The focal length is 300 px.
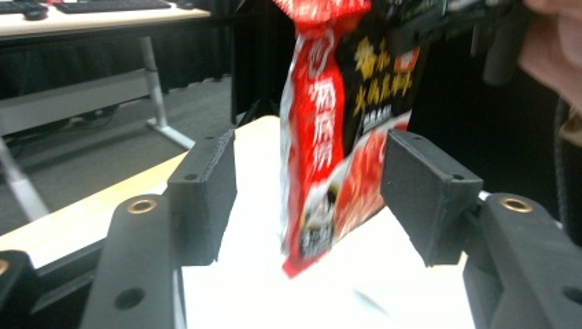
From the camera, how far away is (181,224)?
0.265ft

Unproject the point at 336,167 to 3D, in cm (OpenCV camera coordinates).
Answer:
(3.1, 0.2, 20.3)

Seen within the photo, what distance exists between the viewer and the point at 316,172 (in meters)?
0.19

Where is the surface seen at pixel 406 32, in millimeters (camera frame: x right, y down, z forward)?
(79, -90, 201)

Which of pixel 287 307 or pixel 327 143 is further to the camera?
pixel 287 307

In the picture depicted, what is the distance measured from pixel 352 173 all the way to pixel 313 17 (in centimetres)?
11.5

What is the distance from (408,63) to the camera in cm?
22.7

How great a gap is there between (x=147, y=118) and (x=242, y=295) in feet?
6.48

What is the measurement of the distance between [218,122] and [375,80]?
1.91 metres

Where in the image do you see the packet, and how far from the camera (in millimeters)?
(336, 137), 193 millimeters

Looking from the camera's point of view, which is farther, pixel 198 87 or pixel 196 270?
pixel 198 87

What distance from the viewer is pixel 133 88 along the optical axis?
168.6cm

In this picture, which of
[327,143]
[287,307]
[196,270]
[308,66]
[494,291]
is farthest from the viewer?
[196,270]

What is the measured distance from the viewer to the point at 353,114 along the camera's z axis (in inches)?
7.84

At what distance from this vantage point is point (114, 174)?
4.936 feet

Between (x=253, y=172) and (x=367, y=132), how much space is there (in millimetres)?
316

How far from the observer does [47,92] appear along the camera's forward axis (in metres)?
1.40

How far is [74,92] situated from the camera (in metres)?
1.46
